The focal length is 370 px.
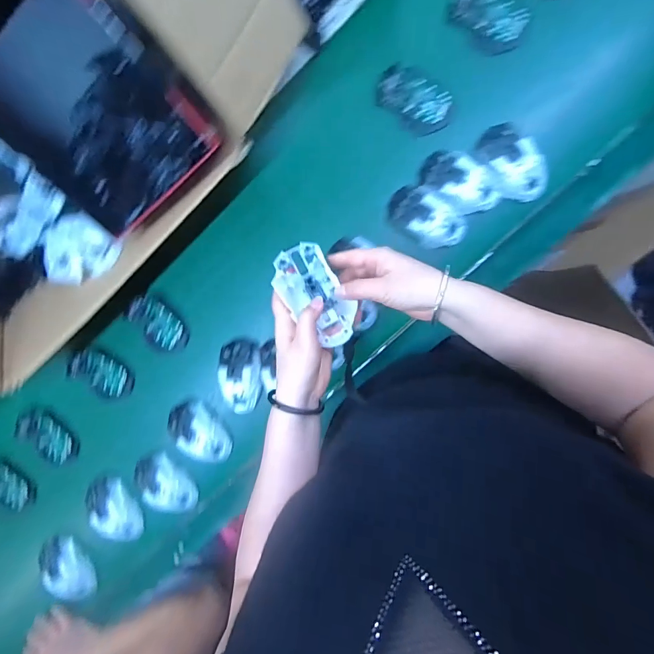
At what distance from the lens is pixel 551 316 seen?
32.9cm

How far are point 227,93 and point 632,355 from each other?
18.96 inches

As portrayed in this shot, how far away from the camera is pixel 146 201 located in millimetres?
486

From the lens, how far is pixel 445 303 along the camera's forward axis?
362 millimetres

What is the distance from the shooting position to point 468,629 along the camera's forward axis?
0.166 meters

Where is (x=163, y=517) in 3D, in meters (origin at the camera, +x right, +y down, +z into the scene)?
(-0.294, 0.344, 0.674)

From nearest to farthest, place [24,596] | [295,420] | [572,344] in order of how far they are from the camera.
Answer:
[572,344]
[295,420]
[24,596]

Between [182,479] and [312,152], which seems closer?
[312,152]

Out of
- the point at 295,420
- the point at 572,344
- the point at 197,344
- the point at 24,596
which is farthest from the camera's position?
the point at 24,596

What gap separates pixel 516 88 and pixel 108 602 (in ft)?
3.656

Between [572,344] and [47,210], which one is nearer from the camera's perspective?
[572,344]

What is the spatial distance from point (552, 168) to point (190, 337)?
61.9 cm

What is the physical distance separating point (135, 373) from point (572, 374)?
25.10 inches

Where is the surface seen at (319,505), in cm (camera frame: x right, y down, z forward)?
(-0.6, 13.5, 28.2)

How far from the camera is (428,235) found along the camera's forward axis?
55.1 cm

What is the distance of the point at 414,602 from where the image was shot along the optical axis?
0.184 metres

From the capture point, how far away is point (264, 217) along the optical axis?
0.587 meters

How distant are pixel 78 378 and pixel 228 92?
523 mm

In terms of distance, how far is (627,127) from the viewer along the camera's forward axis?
1.717 feet

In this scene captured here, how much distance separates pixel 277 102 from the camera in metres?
0.573

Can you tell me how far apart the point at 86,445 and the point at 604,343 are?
0.922 m

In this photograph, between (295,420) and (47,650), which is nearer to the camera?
(295,420)

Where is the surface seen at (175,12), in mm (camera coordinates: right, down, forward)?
(-152, -316, 376)
